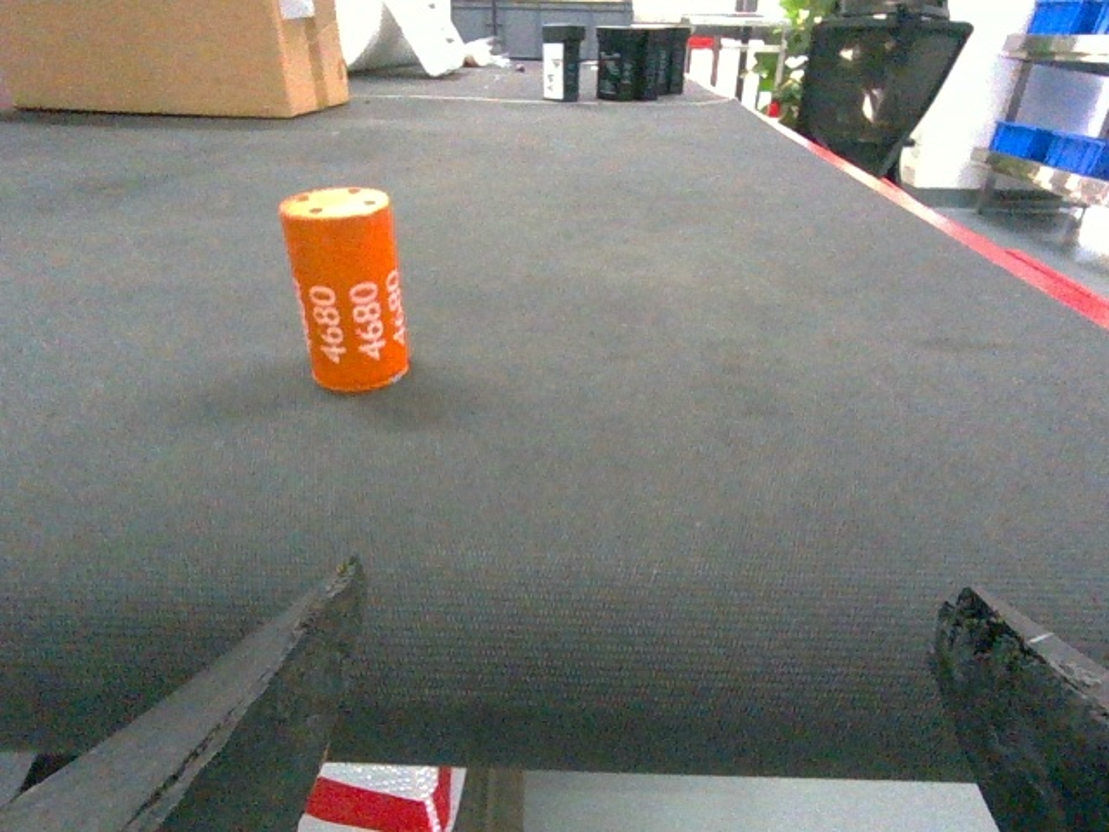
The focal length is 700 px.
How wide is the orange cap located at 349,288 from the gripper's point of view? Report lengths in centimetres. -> 4.5 centimetres
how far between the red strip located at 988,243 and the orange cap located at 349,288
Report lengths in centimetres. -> 51.2 centimetres
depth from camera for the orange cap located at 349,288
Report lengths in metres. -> 0.298 metres
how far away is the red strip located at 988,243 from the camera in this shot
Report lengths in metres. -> 0.556 metres
